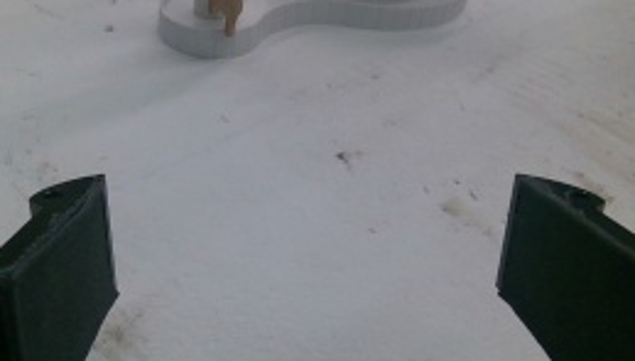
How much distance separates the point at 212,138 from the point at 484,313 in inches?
5.22

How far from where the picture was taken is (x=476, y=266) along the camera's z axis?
21.0 centimetres

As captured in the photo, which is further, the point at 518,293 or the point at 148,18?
the point at 148,18

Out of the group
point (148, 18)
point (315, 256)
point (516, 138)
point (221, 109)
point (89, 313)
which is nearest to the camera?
point (89, 313)

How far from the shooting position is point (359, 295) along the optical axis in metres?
0.189

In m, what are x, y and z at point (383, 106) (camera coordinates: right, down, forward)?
(0.033, -0.038, 0.282)

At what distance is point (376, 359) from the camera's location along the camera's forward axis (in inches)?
6.75

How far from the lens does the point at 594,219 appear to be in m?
0.090

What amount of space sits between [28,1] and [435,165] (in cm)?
25.0

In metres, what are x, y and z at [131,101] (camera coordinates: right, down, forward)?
(-0.089, -0.037, 0.248)

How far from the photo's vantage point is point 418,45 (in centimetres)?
34.0

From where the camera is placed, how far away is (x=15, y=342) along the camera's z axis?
0.065m

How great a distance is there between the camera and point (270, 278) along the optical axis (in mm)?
187

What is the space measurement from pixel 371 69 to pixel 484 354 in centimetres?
17.7

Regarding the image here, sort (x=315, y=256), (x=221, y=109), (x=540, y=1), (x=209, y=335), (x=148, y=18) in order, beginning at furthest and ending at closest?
(x=540, y=1)
(x=148, y=18)
(x=221, y=109)
(x=315, y=256)
(x=209, y=335)

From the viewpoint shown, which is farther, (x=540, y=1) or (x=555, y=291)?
(x=540, y=1)

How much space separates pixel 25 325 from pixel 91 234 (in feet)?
0.083

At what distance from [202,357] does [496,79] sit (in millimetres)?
243

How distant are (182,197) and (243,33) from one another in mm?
122

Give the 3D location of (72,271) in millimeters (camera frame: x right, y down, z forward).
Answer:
(-40, 15, 82)

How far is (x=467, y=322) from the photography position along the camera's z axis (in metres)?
0.189

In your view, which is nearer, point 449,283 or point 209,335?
point 209,335

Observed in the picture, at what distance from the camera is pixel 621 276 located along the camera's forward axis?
0.265 feet
